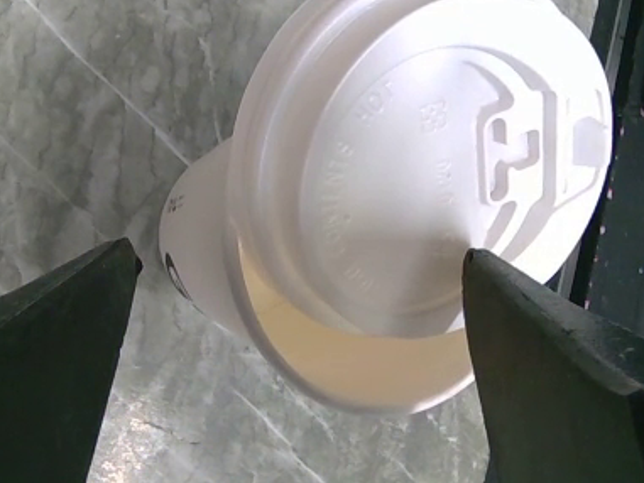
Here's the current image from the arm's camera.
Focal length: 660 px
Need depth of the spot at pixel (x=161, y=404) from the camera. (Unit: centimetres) About 24.2 centimetres
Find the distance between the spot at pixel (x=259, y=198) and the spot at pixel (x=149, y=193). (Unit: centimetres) About 12.5 centimetres
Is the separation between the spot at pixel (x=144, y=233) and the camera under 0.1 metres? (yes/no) No
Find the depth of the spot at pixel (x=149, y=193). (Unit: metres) About 0.240 metres
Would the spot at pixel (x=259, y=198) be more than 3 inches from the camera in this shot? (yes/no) Yes
